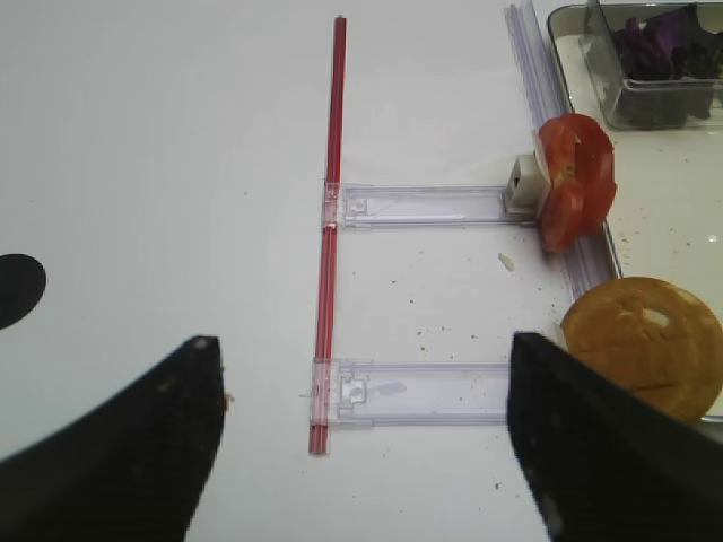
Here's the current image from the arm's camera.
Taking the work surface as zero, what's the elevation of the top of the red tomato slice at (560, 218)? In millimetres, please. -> about 56 mm
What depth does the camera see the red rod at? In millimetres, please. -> about 320 mm
